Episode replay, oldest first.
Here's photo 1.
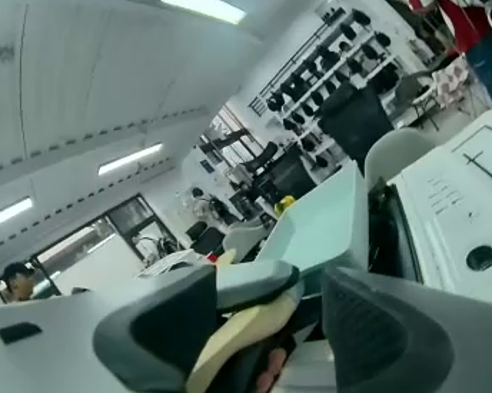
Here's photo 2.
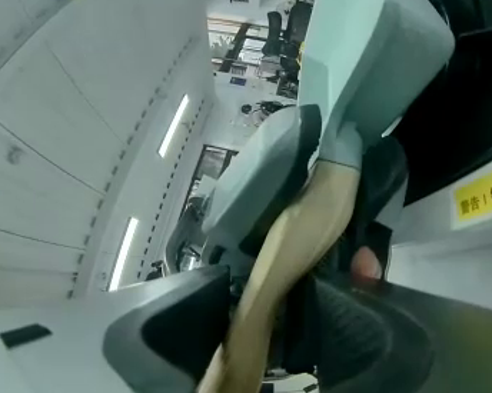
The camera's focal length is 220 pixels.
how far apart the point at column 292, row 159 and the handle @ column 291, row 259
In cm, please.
A straight line from the point at column 292, row 159 to the handle @ column 291, row 259 would be 4 centimetres long.
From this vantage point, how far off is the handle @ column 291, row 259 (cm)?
Seen from the camera, the handle @ column 291, row 259 lies at a depth of 8 centimetres.
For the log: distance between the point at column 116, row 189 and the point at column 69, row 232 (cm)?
Taking depth into account, the point at column 116, row 189 and the point at column 69, row 232 are 77 centimetres apart.
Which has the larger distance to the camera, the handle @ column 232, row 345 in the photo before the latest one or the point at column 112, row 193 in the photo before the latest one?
Between the handle @ column 232, row 345 in the photo before the latest one and the point at column 112, row 193 in the photo before the latest one, the more distant from the lens is the point at column 112, row 193 in the photo before the latest one.
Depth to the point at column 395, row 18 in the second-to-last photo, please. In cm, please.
The estimated depth of the point at column 395, row 18 in the second-to-last photo from the camera is 269 centimetres.
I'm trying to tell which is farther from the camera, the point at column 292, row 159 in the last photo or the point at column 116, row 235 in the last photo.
Between the point at column 292, row 159 in the last photo and the point at column 116, row 235 in the last photo, the more distant from the lens is the point at column 116, row 235 in the last photo.
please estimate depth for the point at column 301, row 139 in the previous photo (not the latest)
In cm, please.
From where the picture was taken, the point at column 301, row 139 in the previous photo (not the latest) is about 296 centimetres away.
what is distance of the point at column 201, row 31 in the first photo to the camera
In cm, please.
The camera is separated from the point at column 201, row 31 in the first photo by 217 centimetres.
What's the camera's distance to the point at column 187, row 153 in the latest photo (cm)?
Along the camera's viewing axis, the point at column 187, row 153 in the latest photo is 435 centimetres out.
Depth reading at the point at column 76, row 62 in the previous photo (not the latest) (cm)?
The point at column 76, row 62 in the previous photo (not the latest) has a depth from the camera of 145 centimetres.
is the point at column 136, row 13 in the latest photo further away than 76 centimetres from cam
yes
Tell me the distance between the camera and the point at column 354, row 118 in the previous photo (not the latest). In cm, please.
From where the picture was taken, the point at column 354, row 118 in the previous photo (not the latest) is about 143 centimetres away.
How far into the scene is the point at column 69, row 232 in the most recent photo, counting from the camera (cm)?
Looking through the camera, the point at column 69, row 232 in the most recent photo is about 203 centimetres away.
